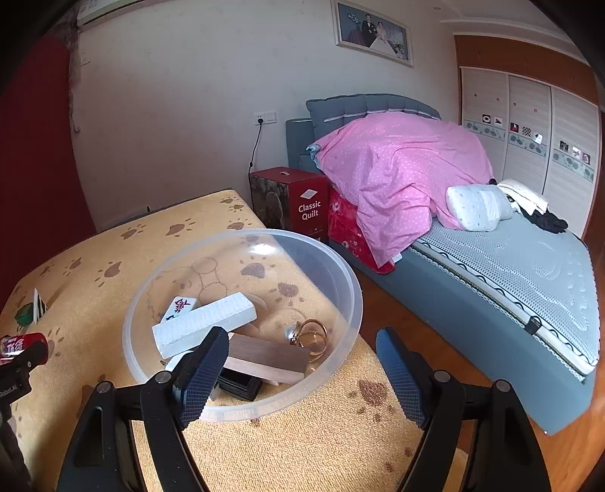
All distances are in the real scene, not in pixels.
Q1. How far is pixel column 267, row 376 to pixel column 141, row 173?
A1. about 1.623 m

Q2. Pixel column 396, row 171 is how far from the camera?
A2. about 0.921 m

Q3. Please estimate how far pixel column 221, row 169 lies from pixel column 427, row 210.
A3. about 1.318 m

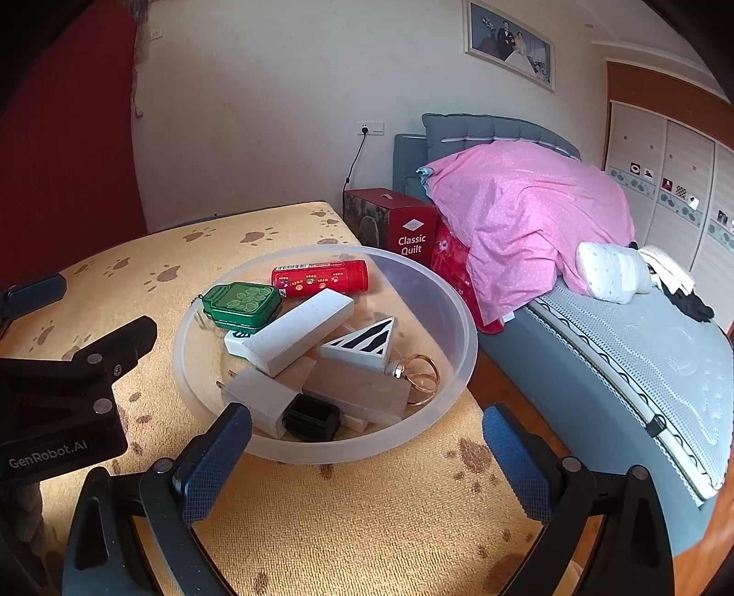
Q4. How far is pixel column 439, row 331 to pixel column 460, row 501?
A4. about 0.138 m

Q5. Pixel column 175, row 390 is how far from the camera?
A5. about 0.174 m

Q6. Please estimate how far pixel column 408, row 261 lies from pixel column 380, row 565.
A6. about 0.243 m

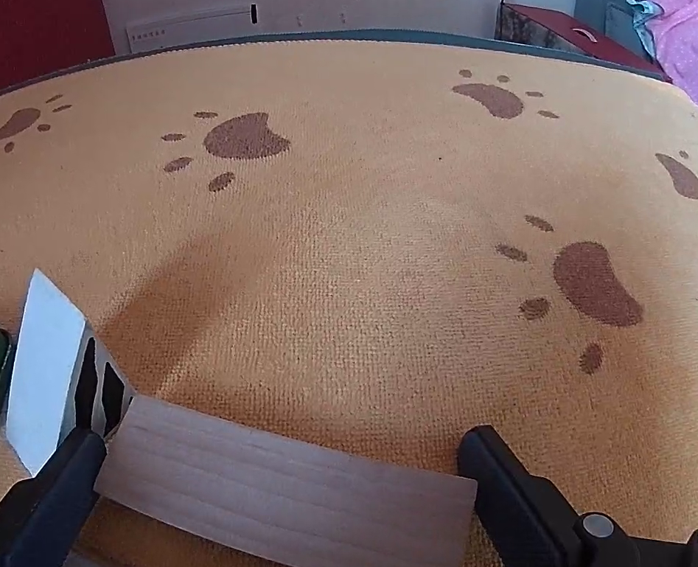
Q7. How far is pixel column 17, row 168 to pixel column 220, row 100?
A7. about 0.120 m

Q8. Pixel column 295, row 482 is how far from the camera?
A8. about 0.095 m

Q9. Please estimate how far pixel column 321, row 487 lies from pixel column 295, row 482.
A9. about 0.006 m

